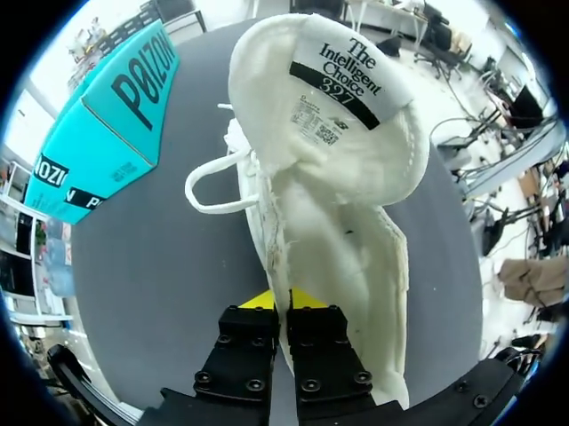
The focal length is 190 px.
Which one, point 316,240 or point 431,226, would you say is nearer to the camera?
point 316,240

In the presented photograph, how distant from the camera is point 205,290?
0.170 m

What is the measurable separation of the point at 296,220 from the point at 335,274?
0.055 m

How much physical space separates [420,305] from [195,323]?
9.80 inches

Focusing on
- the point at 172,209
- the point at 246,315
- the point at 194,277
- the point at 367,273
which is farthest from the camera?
the point at 172,209

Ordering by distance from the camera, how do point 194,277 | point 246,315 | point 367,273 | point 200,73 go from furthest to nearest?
point 200,73
point 194,277
point 367,273
point 246,315

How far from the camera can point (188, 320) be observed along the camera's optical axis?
16.1 centimetres

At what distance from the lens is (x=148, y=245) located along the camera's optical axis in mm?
184

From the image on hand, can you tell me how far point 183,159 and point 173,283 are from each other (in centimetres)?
15.4

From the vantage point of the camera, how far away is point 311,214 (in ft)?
0.494

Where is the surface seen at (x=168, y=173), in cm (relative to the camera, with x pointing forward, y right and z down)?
(20.7, -15.2, -5.8)

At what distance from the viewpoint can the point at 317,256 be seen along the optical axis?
14.9 centimetres

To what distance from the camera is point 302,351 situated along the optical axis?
0.063 meters

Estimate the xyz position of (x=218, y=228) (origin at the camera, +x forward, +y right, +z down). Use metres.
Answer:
(0.185, -0.069, 0.011)

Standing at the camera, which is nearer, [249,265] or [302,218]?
[302,218]

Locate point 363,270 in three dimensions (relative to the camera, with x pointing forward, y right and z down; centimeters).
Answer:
(14.2, 6.5, 4.4)

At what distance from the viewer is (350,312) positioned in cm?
13.6

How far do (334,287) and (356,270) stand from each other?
23mm

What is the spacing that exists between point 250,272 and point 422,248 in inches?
7.48

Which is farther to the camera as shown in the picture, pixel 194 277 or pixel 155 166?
pixel 155 166

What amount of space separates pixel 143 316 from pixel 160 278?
6.5 centimetres

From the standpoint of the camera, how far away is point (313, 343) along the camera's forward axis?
68 millimetres

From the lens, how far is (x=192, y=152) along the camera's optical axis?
0.212m
